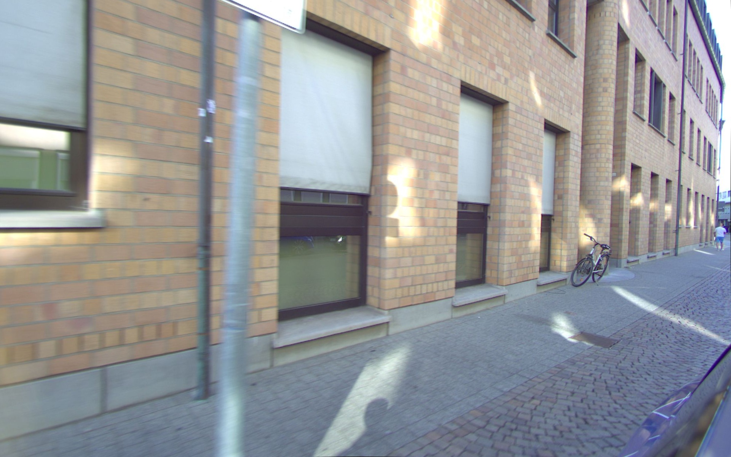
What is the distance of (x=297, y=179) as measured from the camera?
4.17 meters

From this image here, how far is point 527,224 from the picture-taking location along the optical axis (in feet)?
23.7

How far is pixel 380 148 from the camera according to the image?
4.83 m

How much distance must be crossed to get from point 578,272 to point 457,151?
560 cm

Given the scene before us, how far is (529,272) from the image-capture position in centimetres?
732

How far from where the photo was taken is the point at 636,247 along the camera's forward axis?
549 inches

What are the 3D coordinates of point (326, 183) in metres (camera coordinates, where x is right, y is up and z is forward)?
(-0.40, 0.46, 4.43)

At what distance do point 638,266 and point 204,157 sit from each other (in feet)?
46.5

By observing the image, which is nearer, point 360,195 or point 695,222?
point 360,195

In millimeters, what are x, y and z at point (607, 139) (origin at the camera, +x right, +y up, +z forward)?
(6812, 2243, 10428)

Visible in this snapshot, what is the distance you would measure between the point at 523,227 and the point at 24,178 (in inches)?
277

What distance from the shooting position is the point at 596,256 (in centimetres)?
875

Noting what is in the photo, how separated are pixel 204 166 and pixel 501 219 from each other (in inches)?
209

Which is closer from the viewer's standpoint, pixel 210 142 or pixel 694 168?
pixel 210 142

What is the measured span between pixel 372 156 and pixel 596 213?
27.9ft

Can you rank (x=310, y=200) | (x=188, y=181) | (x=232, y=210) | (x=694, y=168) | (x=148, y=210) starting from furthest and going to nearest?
(x=694, y=168) → (x=310, y=200) → (x=232, y=210) → (x=188, y=181) → (x=148, y=210)

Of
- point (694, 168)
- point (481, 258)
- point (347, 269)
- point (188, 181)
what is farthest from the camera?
point (694, 168)

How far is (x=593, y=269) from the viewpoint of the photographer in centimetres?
891

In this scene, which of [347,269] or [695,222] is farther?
[695,222]

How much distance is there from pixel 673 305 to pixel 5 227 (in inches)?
374

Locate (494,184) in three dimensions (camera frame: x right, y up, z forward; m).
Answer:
(2.43, 0.68, 6.86)

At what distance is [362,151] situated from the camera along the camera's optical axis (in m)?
4.76

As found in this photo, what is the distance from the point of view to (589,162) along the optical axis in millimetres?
10602
